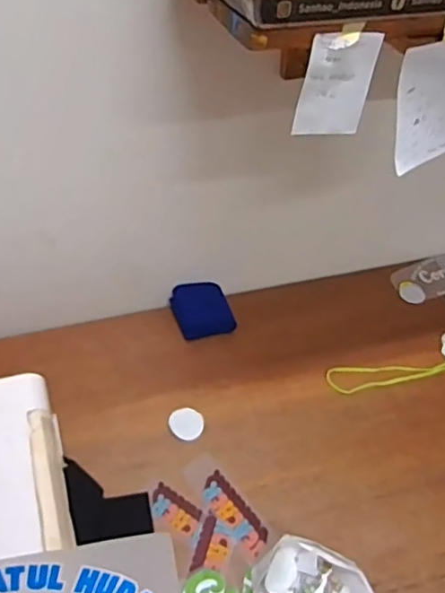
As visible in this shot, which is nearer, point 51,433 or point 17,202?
point 51,433

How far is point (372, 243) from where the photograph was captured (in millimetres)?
1318

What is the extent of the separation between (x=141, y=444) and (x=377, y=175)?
2.343 ft

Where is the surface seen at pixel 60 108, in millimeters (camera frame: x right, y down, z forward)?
(-261, -302, 939)

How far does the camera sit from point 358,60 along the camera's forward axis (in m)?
0.61

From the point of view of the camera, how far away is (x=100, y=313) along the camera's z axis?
1166 millimetres

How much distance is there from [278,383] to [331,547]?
12.40 inches

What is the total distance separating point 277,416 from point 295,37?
2.156 feet

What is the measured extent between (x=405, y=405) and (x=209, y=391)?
358 millimetres

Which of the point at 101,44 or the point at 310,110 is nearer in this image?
the point at 310,110

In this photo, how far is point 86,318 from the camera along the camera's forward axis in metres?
1.16

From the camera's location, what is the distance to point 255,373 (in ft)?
3.62

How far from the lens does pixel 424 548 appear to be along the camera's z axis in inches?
34.49

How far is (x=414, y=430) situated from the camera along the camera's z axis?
1.04 metres

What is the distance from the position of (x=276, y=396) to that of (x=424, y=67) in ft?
2.02

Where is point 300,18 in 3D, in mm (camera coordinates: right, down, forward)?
(72, -260, 559)

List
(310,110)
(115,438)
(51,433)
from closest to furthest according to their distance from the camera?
(310,110), (51,433), (115,438)

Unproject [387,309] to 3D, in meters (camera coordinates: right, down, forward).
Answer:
(0.345, 0.028, 1.245)

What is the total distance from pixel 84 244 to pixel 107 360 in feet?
0.73

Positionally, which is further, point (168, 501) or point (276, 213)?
point (276, 213)

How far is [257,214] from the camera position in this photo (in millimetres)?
1158

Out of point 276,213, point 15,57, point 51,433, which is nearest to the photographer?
point 51,433

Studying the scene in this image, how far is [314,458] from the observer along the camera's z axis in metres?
0.98
